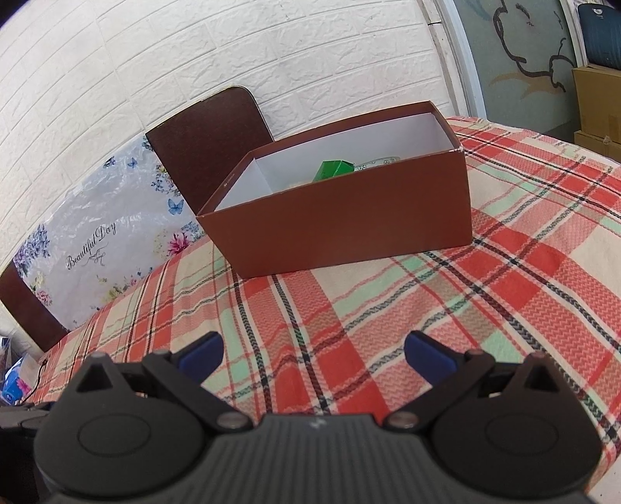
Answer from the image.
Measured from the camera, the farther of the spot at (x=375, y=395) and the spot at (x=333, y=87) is the spot at (x=333, y=87).
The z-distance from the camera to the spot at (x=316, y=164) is 16.2 in.
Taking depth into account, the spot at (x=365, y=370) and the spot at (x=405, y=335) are 1.6 in apart.
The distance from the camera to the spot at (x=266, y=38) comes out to 16.5 in.
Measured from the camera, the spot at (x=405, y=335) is 8.0 in away.
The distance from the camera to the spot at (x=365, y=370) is 7.7 in.
